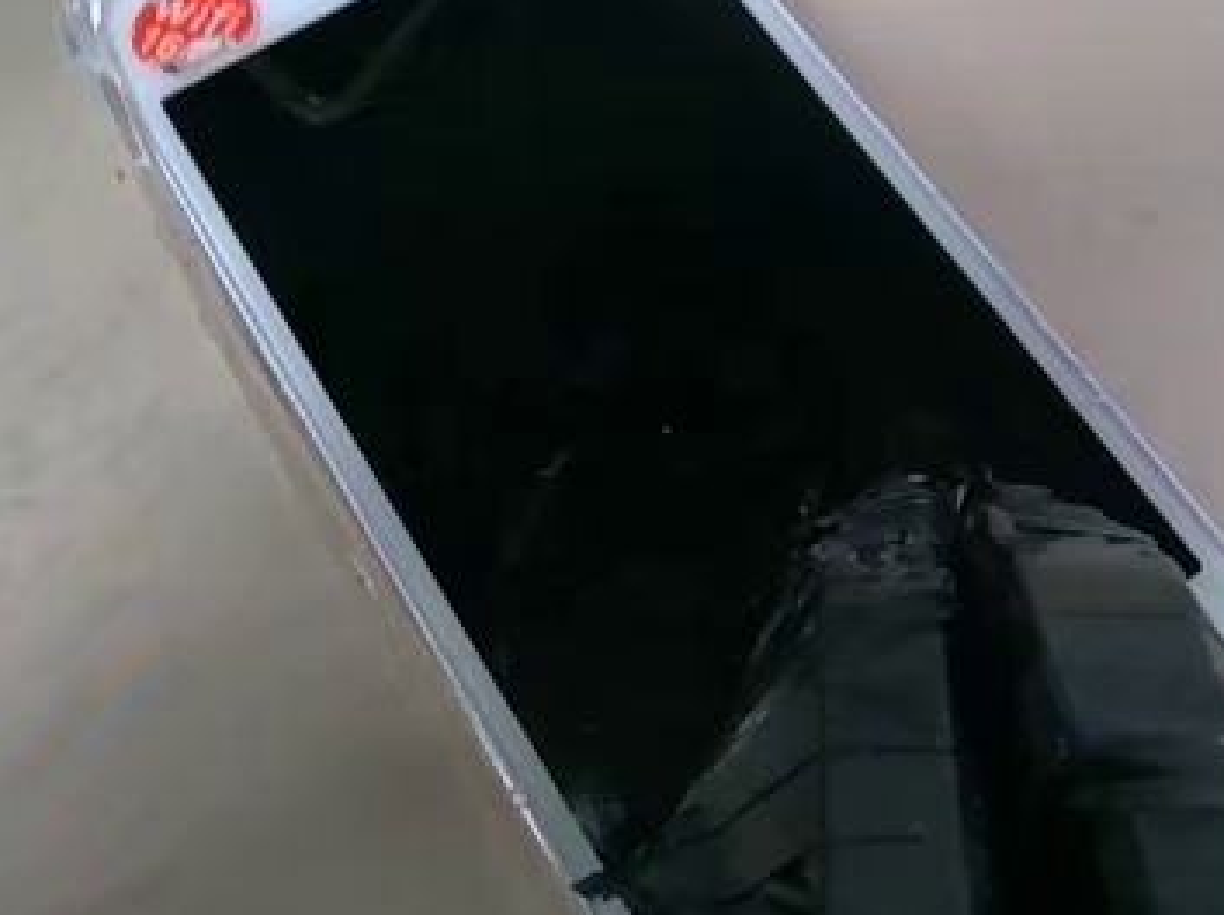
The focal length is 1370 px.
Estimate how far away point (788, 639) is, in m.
0.07
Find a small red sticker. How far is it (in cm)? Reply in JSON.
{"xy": [206, 15], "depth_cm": 12.7}
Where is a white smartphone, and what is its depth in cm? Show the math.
Position in the image: (334, 71)
Edges: (378, 564), (945, 202)
Size in pixels = sqrt((945 - 378)**2 + (564 - 202)**2) = 673 px
Real size ~ 5.7 cm
Distance from the camera = focal length * real size / size in pixels = 1370 * 5.7 / 673 = 11.6 cm
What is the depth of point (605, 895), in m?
0.10
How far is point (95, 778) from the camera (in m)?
0.10
